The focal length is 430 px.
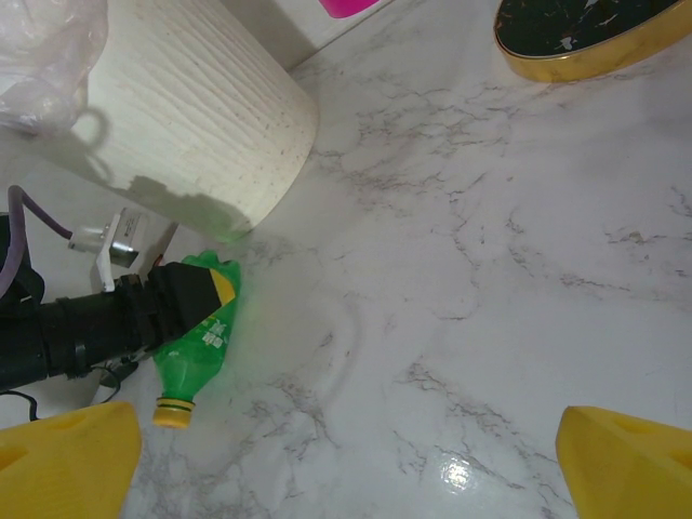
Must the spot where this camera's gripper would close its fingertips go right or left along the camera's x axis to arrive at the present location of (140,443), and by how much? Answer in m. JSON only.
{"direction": "left", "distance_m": 0.047}

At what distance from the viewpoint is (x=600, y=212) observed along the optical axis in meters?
0.211

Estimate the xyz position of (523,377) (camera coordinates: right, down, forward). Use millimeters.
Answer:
(84, 54, 200)

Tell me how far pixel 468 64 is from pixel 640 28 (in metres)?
0.140

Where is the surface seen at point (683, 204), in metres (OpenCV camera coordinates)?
(0.149, -0.026, 0.186)

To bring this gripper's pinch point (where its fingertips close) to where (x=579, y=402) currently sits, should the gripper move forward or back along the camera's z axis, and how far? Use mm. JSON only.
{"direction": "forward", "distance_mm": 86}

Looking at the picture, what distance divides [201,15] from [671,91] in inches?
14.76

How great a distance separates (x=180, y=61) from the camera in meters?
0.371

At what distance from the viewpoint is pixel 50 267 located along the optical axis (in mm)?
643

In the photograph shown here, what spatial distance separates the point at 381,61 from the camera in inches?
18.16

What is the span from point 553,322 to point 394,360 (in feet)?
0.312

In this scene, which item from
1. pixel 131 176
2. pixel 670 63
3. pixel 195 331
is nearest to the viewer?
pixel 670 63

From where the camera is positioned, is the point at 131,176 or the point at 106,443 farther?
the point at 131,176

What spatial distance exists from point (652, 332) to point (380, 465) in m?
0.148

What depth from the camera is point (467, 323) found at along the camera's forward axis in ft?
0.772

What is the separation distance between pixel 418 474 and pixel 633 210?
16.6cm

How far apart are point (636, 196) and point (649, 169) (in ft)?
0.051

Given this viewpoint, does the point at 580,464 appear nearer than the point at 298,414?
Yes

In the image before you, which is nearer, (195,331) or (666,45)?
(666,45)

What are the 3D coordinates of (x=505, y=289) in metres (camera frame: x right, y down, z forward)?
(0.086, 0.014, 0.228)

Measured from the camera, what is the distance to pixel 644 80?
0.746ft

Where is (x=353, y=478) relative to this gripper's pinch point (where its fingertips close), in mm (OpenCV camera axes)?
(4, 86, 148)

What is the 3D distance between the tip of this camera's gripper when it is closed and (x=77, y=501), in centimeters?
5.2

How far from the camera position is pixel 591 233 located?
0.687ft

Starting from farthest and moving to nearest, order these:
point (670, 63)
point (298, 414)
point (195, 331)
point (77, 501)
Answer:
point (195, 331) > point (298, 414) > point (670, 63) > point (77, 501)

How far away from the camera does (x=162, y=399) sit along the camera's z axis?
365mm

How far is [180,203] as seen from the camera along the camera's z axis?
0.451m
